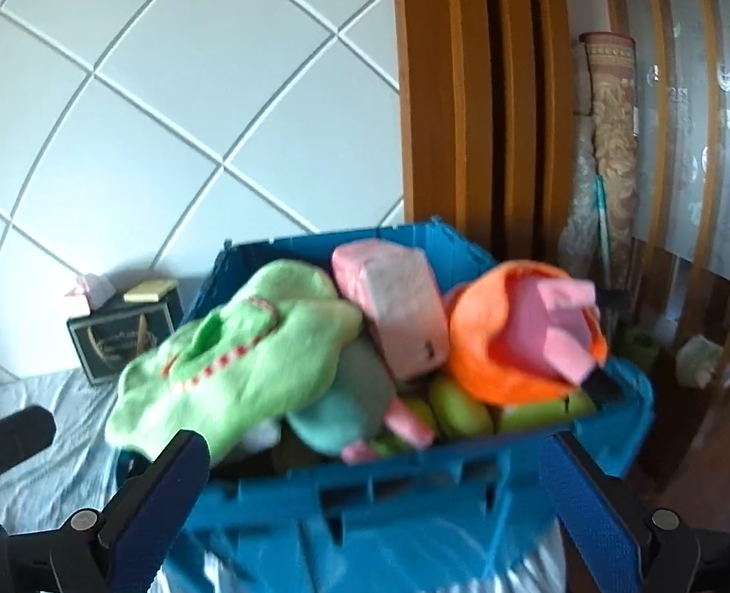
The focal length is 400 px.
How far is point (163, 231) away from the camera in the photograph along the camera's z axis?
87.5cm

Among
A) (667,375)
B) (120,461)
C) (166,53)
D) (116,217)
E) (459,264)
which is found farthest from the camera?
(667,375)

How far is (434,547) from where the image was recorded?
30.1cm

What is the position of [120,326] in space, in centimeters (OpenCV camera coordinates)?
(-55.2, 6.1, 78.5)

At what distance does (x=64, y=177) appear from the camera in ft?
2.41

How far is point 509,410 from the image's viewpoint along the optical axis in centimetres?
29.0

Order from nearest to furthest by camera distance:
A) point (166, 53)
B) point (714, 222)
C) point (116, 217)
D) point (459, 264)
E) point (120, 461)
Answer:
point (120, 461) < point (459, 264) < point (166, 53) < point (116, 217) < point (714, 222)

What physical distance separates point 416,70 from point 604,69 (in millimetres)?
632

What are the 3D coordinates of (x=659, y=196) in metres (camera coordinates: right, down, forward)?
(1.013, -0.360, 1.086)

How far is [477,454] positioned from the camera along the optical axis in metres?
0.23

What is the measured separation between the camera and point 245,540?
9.93 inches

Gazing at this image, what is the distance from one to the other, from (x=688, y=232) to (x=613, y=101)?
1.736 feet

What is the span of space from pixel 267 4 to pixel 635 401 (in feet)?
3.33

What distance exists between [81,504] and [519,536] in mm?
675

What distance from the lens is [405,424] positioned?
264mm

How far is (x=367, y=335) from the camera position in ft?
0.92

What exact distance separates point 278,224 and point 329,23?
1.718 ft

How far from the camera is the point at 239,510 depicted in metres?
0.22

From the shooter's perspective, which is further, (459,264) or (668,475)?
(668,475)

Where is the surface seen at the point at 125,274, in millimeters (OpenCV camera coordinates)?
(-598, -61, 874)

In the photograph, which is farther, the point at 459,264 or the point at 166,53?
the point at 166,53

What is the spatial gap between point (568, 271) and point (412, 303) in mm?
1023

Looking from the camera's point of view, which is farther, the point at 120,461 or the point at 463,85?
the point at 463,85
